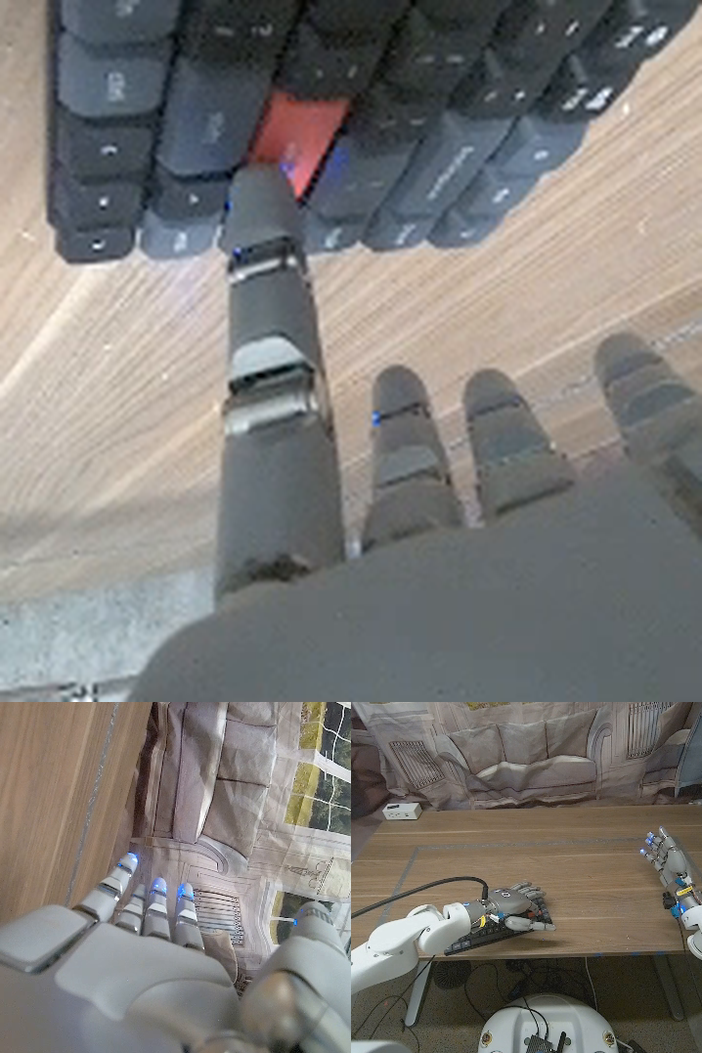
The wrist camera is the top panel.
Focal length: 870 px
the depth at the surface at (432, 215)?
Around 8.3 inches.
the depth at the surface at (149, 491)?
Around 21.7 inches.
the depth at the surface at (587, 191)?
Around 11.0 inches.
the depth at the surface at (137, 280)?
Around 10.3 inches.
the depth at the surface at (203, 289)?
Around 10.9 inches.
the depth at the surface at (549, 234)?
Around 12.1 inches.
